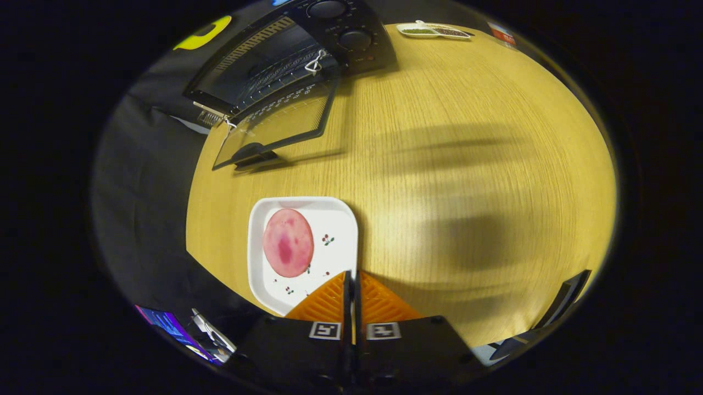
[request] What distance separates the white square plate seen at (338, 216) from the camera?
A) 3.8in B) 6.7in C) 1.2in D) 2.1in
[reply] B
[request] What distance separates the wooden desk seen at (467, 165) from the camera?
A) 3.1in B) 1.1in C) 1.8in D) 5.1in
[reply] D
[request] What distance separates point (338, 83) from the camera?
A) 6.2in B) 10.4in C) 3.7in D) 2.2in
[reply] A
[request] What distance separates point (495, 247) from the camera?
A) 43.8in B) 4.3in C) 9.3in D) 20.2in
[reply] B
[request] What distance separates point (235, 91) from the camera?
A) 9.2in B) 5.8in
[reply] A
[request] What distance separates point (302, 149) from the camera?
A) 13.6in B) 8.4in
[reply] B
